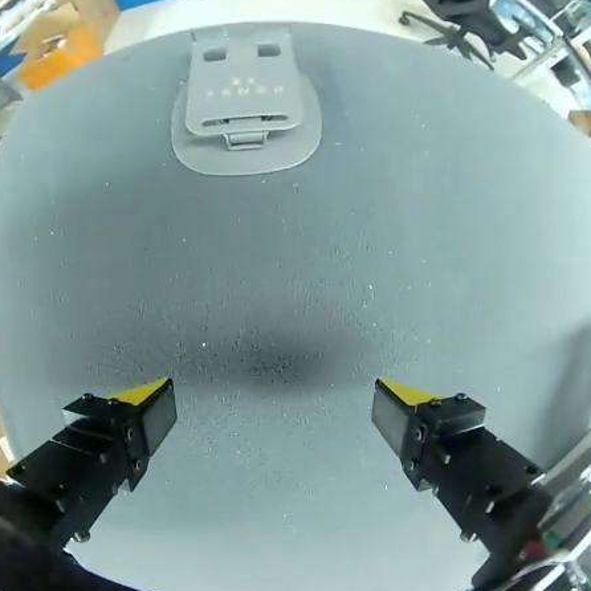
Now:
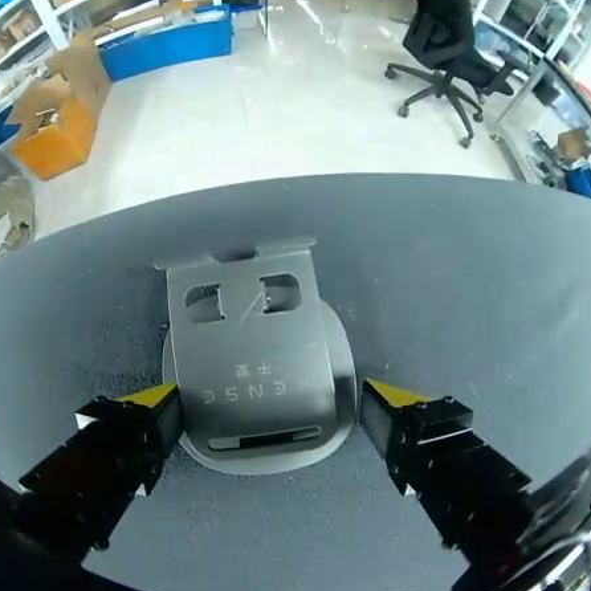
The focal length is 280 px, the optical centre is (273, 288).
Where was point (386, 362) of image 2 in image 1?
[347, 114]
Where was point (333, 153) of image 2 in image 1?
hidden
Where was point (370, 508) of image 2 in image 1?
[342, 239]
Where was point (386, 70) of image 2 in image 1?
[400, 17]
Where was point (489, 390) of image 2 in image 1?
[449, 170]
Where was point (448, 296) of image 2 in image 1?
[401, 93]
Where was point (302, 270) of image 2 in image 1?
[283, 44]
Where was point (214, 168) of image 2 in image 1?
hidden
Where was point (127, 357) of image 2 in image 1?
[146, 107]
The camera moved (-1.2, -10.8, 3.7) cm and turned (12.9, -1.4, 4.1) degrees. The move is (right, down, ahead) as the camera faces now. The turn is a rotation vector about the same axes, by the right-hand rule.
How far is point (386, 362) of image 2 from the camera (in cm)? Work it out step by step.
In image 1: (347, 114)
Lens distortion: too large to triangulate
Estimated depth ≈ 12.1 cm
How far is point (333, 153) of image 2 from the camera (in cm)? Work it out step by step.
In image 1: hidden, so can't triangulate
Estimated depth ≈ 102.9 cm
